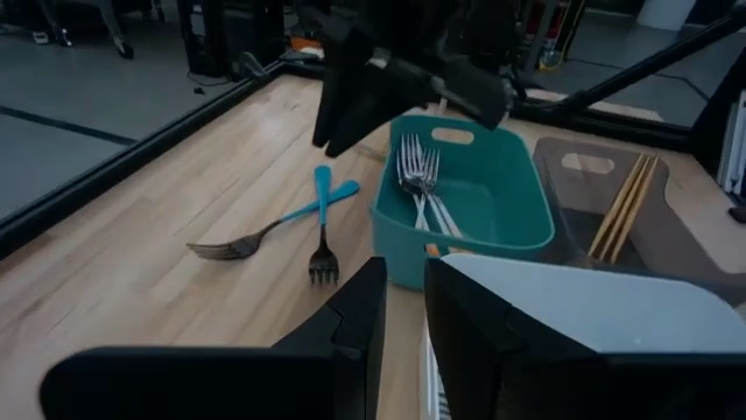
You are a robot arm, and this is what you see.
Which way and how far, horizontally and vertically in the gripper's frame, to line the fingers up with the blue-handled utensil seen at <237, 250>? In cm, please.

13.8 left; 9.4 down

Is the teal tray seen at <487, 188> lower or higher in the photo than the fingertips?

higher

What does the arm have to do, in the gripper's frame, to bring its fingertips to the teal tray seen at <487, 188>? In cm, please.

12.4 right; 7.2 down; 34.3 forward

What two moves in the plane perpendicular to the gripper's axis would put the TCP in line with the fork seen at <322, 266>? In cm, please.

5.9 left; 10.6 down

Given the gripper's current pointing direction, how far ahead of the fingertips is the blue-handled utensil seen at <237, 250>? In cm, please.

21.7

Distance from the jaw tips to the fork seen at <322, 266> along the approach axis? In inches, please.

8.2

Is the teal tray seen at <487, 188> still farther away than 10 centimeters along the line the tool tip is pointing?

yes

